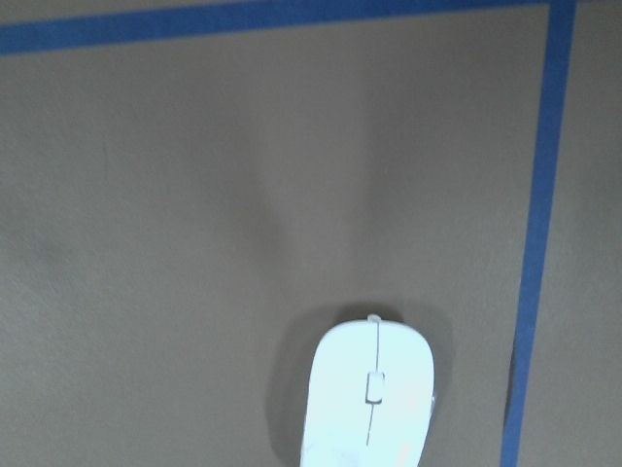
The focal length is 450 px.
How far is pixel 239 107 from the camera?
6.72 inches

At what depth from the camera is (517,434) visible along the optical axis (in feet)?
0.804

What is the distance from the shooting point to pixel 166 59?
0.163 m

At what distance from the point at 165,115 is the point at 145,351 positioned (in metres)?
0.109

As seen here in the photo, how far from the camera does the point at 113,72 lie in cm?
16.3

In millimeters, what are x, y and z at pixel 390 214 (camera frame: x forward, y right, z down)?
(191, 34, -9)

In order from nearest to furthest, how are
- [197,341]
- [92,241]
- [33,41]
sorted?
[33,41] → [92,241] → [197,341]

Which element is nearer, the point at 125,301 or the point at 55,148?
the point at 55,148

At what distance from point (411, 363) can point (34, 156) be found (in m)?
0.176

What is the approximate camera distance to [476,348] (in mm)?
221

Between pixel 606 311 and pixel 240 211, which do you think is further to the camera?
pixel 606 311

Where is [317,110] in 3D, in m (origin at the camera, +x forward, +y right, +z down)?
(0.173, 0.002, -0.048)

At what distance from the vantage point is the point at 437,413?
23.6 cm

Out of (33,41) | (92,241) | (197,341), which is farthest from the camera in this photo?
(197,341)

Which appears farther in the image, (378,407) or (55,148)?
(378,407)

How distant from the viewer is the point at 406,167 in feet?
0.603

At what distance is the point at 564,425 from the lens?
0.245 metres

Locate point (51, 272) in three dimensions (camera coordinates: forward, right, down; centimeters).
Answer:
(19.1, -11.0, 1.6)

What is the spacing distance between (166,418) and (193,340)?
0.049 m

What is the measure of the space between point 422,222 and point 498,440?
140 mm

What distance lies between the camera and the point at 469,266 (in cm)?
20.3

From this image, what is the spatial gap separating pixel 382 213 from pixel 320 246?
0.099 feet

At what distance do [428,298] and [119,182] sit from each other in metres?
0.142
